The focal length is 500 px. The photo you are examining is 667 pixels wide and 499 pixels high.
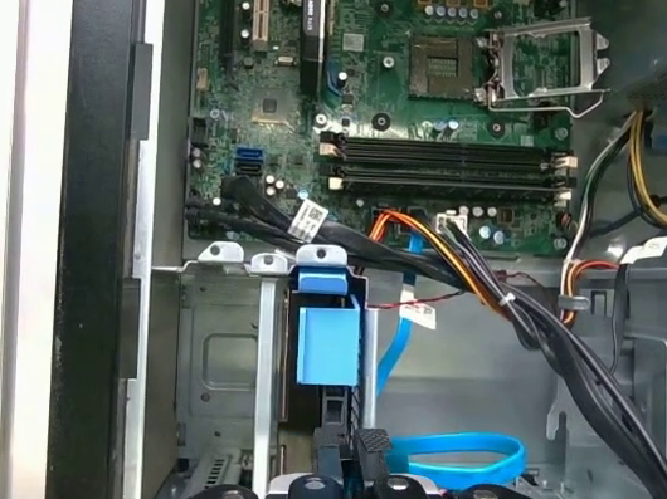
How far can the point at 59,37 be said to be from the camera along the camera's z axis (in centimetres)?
32.6

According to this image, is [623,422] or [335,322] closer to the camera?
[335,322]

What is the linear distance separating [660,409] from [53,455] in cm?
26.6

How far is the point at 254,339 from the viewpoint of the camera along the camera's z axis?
12.64 inches

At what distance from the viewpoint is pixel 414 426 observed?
0.331m

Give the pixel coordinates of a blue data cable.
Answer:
[467,475]

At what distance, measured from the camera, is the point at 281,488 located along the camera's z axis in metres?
0.115

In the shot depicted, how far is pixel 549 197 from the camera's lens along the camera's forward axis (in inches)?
12.43

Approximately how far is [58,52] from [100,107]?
0.734ft

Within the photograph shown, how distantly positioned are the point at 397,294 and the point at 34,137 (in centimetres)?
25.6

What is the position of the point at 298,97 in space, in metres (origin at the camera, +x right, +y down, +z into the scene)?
(-0.022, -0.096, 0.317)

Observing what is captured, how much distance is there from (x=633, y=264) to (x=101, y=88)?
0.256m

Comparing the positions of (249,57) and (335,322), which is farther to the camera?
(249,57)

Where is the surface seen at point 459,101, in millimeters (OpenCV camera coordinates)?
(81, -95, 325)

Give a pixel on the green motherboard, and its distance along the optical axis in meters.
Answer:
(419, 64), 0.324 meters

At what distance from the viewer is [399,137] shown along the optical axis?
0.321 meters

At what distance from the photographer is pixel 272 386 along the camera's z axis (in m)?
0.171

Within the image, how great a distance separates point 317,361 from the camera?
169 mm

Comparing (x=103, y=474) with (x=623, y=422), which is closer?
(x=103, y=474)
